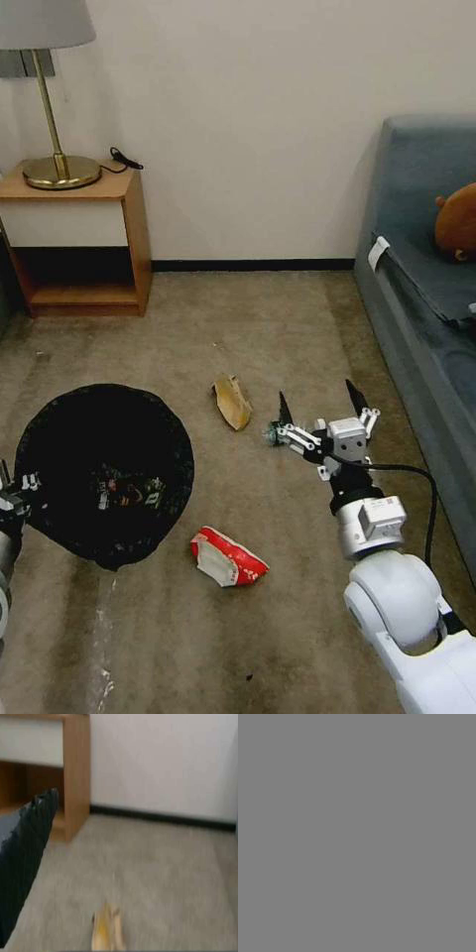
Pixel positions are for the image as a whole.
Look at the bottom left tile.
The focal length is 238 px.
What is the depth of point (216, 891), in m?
0.889
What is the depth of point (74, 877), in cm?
89.6
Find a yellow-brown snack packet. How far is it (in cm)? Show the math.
Position in the image: (107, 929)
Edge pixels: (93, 926), (122, 926)
Span in the image = 122 - 93 = 29 px
Actual span ~ 8.1 cm
Distance = focal length * actual span / span in the image = 238 * 8.1 / 29 = 66.5 cm
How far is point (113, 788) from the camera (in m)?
1.362
